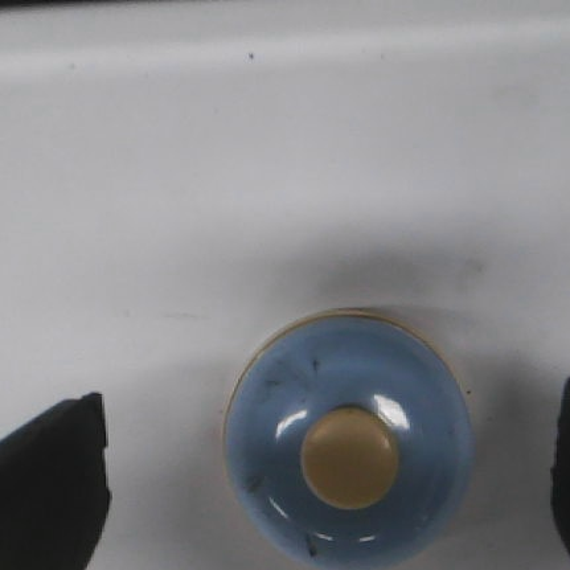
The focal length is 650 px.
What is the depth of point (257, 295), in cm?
18.5
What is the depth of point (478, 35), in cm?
19.4
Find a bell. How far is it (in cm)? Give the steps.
Position in the image: (351, 441)
Opposite edges: (326, 313), (369, 567)
Span in the image = sqrt((369 - 326)^2 + (567 - 313)^2) = 258 px
Physical span: about 5.7 cm
Depth = focal length * physical span / span in the image = 650 * 5.7 / 258 = 14.4 cm
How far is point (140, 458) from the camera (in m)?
0.179
